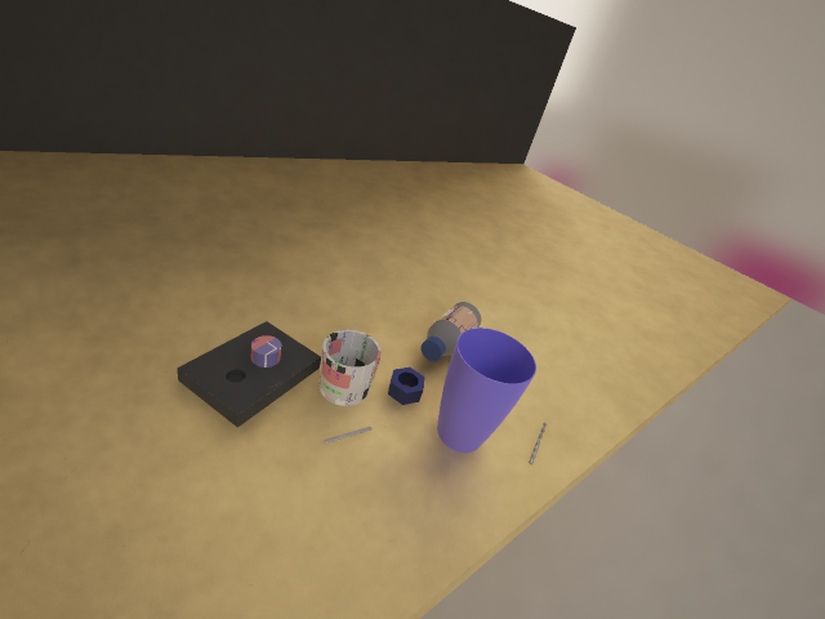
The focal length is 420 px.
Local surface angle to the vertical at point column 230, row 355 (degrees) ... 90°
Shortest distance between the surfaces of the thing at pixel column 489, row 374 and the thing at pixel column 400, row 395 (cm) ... 3 cm
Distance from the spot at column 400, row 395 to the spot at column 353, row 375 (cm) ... 7 cm
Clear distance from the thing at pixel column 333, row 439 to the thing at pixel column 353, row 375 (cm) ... 3 cm
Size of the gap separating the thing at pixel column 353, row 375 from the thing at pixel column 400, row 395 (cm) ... 2 cm
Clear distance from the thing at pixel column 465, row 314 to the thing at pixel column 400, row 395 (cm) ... 4 cm
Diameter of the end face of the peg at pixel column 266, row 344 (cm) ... 3 cm
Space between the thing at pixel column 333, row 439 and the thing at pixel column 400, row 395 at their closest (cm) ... 5 cm
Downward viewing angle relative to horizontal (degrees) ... 34°
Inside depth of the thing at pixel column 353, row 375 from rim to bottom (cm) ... 5 cm
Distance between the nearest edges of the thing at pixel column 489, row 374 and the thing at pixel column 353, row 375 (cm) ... 7 cm
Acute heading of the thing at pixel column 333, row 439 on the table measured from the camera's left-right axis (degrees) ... 30°
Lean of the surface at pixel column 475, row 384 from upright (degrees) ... 2°
